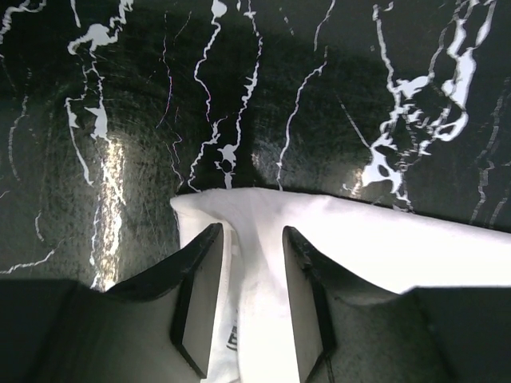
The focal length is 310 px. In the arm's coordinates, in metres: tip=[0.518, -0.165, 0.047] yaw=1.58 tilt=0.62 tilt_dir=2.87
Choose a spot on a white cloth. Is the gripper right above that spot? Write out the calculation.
White cloth: at (398, 250)
Spot straight below the gripper: (244, 216)
Gap right in the picture ≈ 0.100 m
Gap up in the picture ≈ -0.029 m
Picture right, in the arm's axes = (cos(yaw), sin(yaw)) = (cos(1.58), sin(1.58)) = (-0.009, 1.000)
Picture up, in the arm's axes = (-sin(yaw), cos(yaw)) = (-1.000, -0.009)
Move = gap right × picture right + gap up × picture up = 0.100 × (-0.009, 1.000) + (-0.029) × (-1.000, -0.009) = (0.028, 0.100) m
Goal = tip + move = (0.518, -0.165) + (0.028, 0.100) = (0.546, -0.065) m
Distance to move = √(0.028² + 0.100²) = 0.104 m
Lined up (within 0.02 m)? 0.104 ≥ 0.02, so no
